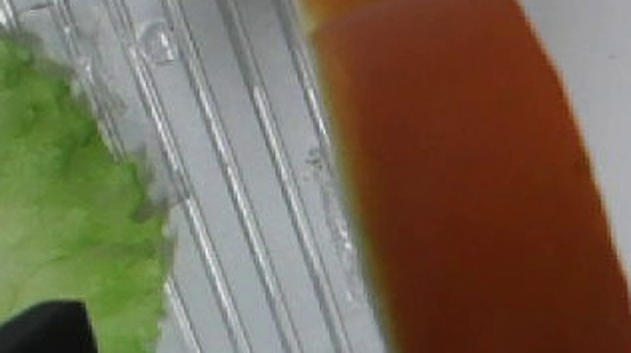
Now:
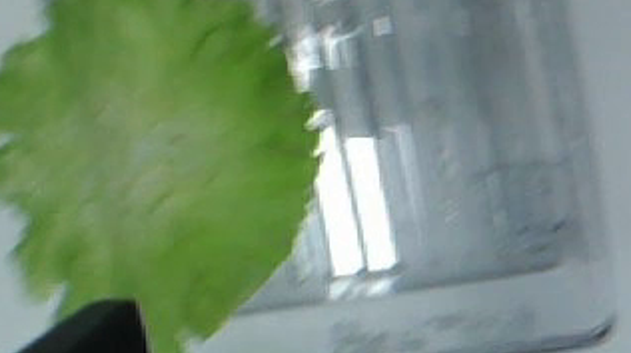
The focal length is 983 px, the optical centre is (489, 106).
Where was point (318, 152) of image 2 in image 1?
[166, 236]
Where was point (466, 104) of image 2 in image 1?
hidden
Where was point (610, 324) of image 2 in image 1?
out of view
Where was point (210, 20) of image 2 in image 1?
out of view
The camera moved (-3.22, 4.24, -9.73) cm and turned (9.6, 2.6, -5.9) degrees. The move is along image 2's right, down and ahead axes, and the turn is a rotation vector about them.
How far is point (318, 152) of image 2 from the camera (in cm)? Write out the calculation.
In image 1: (166, 236)
Lens distortion: small
Corrected for the turn = (166, 236) rotated by (-9.6, -2.6, 5.9) degrees = (82, 374)
Parallax in x = 82 - 318 = -236 px
Pixels from centre = 82 - 489 = -407 px
Depth = (focal length · move right - pixels from centre · move ahead) / parallax = (983 · (-3.22) - (-407) · (-9.73)) / (-236) = (-3165.26 - 3960.11) / (-236) = -7125.37 / (-236) = 30.2 cm
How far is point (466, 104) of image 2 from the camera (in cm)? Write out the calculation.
In image 1: hidden, so can't triangulate
Depth by eye ≈ 31.0 cm
